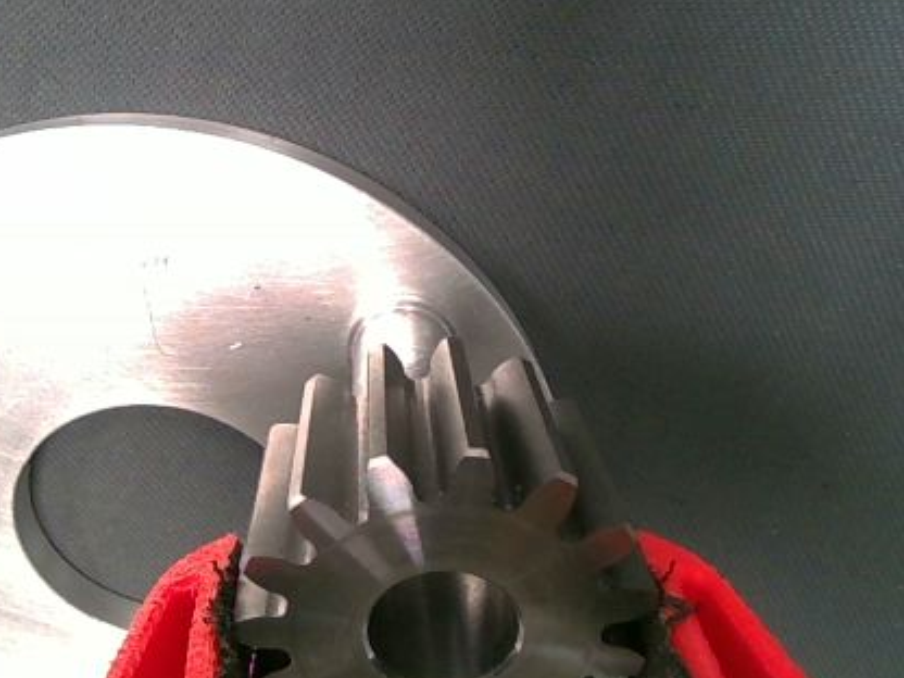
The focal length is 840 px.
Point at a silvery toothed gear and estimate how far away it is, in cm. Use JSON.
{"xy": [450, 600], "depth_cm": 8.8}
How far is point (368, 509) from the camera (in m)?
0.077
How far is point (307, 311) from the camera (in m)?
0.121
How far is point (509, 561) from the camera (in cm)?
7.8
